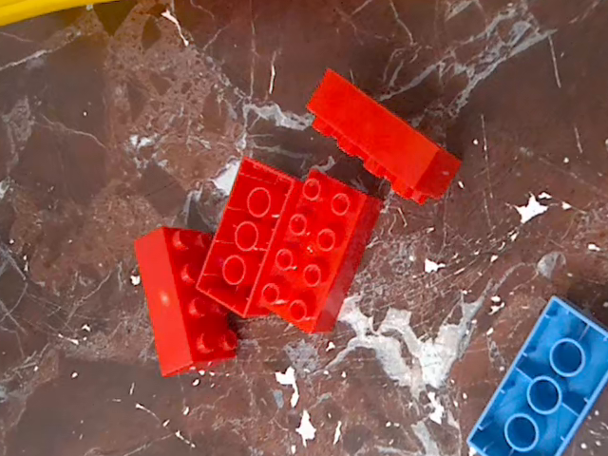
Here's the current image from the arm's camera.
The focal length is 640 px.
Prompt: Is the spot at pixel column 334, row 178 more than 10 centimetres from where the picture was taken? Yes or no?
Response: yes

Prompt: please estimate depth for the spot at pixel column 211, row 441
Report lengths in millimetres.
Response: About 336 millimetres from the camera.

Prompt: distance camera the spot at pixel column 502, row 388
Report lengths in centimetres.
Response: It's about 23.8 centimetres away.

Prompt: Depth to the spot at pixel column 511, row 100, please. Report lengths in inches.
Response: Approximately 10.6 inches.

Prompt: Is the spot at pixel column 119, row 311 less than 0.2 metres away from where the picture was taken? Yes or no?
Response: no

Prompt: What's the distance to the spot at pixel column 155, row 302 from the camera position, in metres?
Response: Its depth is about 0.322 metres.

